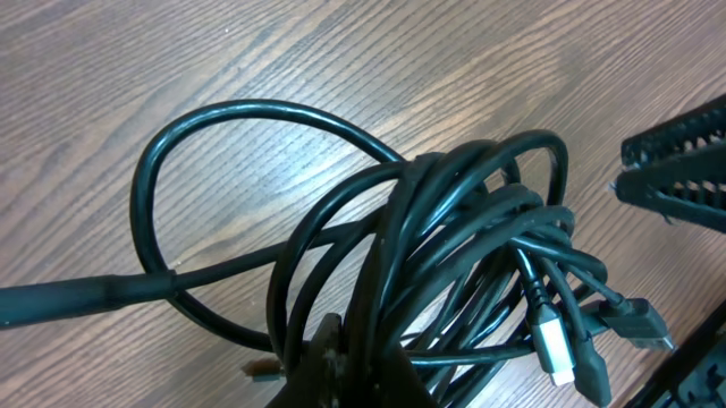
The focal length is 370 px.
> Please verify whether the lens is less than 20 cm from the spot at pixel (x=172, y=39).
No.
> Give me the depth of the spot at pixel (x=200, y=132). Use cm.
29.5 cm.
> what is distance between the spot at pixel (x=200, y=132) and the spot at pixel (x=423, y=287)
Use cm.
26.8 cm.
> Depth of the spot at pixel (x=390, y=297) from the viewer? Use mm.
84 mm.
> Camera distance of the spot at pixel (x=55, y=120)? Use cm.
27.4 cm.
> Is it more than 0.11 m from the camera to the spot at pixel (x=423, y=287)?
No.
